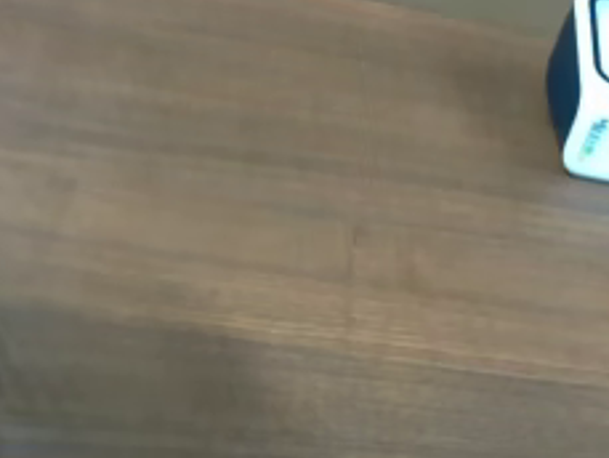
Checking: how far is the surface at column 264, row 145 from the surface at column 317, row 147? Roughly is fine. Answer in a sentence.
The surface at column 264, row 145 and the surface at column 317, row 147 sit about 4 cm from each other.

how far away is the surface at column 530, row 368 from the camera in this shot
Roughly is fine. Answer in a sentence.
Looking through the camera, the surface at column 530, row 368 is about 46 cm away.

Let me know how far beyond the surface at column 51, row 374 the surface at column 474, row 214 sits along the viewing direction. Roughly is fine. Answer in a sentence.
The surface at column 474, row 214 is farther from the camera than the surface at column 51, row 374 by 14 cm.

